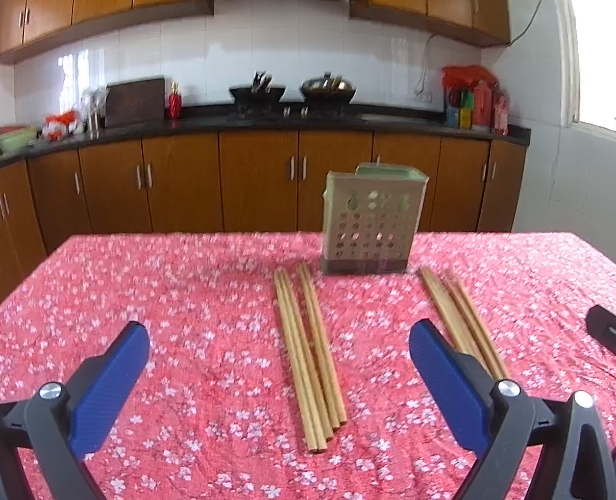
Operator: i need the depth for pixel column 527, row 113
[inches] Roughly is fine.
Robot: Approximately 63 in.
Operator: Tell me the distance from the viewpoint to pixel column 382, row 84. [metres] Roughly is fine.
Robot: Maybe 1.89 m.
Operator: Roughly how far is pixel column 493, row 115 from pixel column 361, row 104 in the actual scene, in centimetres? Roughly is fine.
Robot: Around 93 cm.
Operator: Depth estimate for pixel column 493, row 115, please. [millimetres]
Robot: About 1704 mm from the camera.
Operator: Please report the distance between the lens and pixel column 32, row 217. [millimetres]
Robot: The depth is 1265 mm.
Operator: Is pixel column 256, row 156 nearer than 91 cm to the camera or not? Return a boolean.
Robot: false
